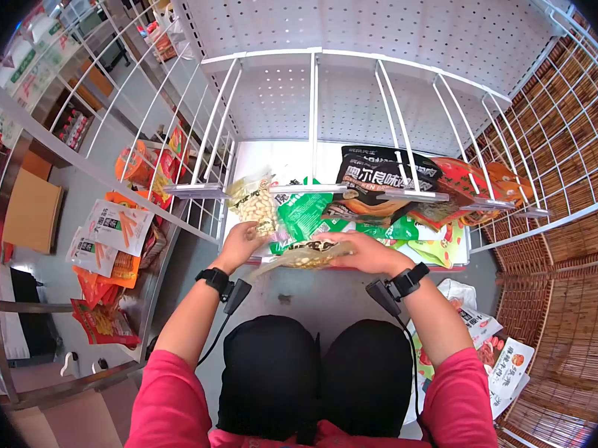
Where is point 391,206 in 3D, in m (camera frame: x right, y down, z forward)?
(0.153, -0.029, 0.358)

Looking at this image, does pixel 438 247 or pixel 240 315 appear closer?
pixel 438 247

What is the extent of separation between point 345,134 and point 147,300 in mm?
744

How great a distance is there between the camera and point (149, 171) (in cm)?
57.1

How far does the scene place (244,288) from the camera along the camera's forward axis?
0.400m

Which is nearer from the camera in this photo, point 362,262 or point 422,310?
point 422,310

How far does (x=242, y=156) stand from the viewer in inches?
25.15

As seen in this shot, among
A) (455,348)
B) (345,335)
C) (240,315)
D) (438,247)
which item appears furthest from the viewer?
(240,315)

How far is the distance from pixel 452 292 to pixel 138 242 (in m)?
0.952

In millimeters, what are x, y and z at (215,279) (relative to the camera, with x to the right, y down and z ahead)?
(-142, 93, 364)

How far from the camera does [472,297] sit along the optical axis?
0.620 m

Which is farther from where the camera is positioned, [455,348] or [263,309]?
[263,309]

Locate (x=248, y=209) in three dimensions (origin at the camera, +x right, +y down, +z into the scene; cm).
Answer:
(-12.3, -3.6, 55.0)

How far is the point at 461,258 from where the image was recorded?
52.0 centimetres

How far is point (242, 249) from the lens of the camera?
0.420 meters

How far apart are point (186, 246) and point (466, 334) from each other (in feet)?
2.786

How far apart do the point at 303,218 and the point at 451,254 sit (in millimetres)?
410

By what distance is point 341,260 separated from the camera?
14.88 inches

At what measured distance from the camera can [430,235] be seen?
0.510 metres

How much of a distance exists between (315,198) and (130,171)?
552 millimetres

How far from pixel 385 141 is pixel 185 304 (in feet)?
2.079

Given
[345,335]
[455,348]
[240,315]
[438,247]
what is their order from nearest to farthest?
[455,348] → [345,335] → [438,247] → [240,315]

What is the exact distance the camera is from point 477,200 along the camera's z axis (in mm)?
226
